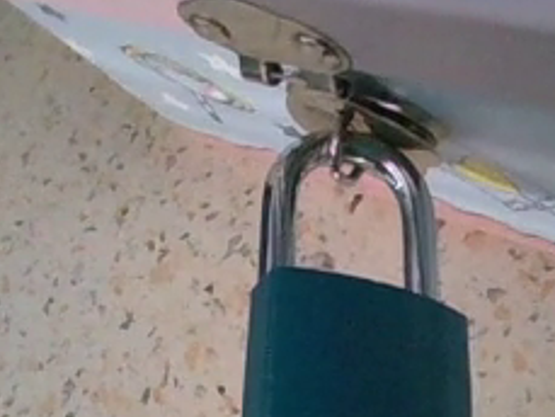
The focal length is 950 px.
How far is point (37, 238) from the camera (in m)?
0.211
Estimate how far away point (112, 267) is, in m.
0.194
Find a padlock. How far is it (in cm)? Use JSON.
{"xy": [357, 410], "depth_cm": 8.8}
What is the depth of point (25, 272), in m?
0.209
